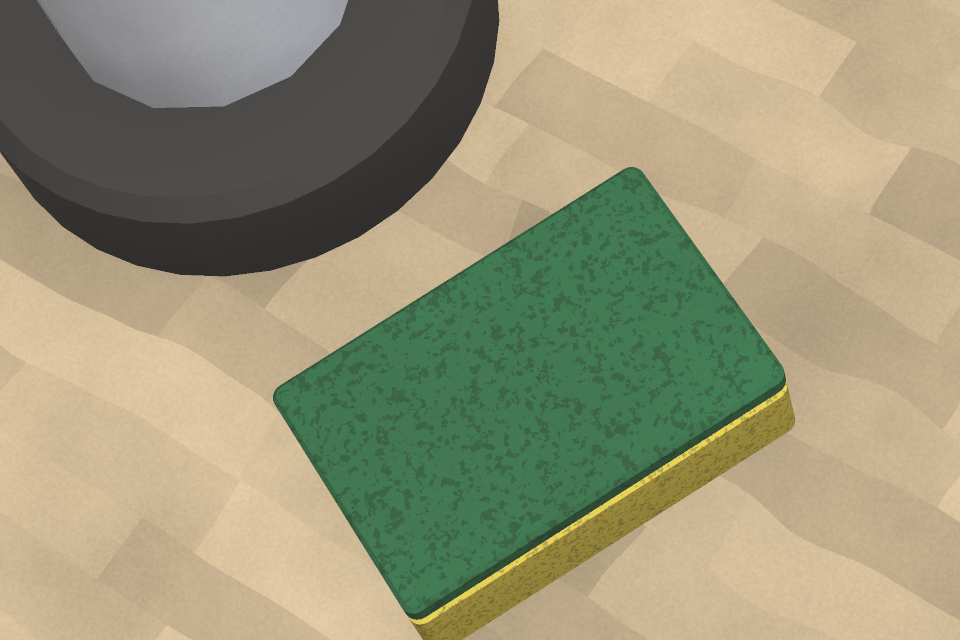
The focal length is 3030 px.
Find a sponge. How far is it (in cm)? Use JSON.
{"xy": [537, 407], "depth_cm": 58.7}
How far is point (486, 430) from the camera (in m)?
0.587
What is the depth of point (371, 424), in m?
0.591
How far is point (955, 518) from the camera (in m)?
0.593
